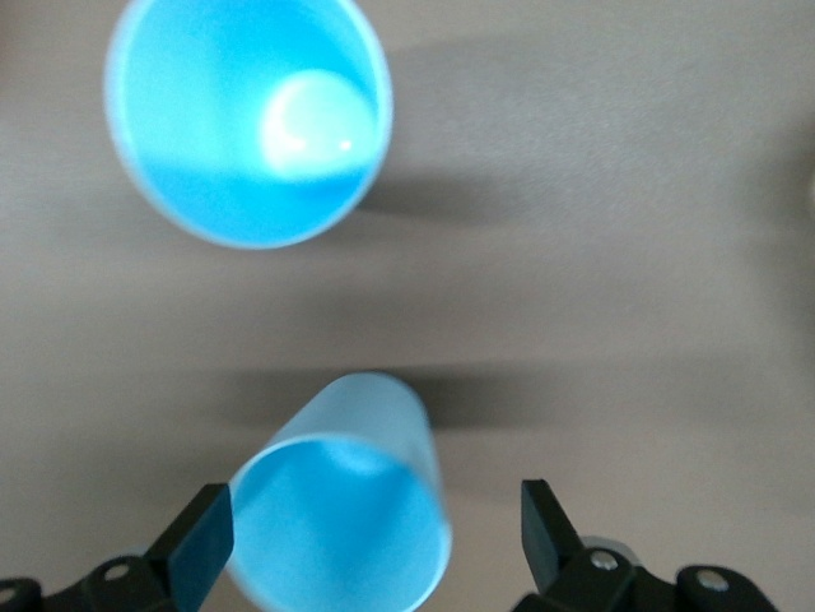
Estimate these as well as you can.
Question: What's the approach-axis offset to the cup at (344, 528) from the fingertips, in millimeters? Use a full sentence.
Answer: Along where the gripper points, the separation between its tips and the cup at (344, 528) is 44mm.

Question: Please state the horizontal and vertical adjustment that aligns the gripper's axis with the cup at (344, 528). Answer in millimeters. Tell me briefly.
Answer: Shift 17mm to the left and 41mm down.

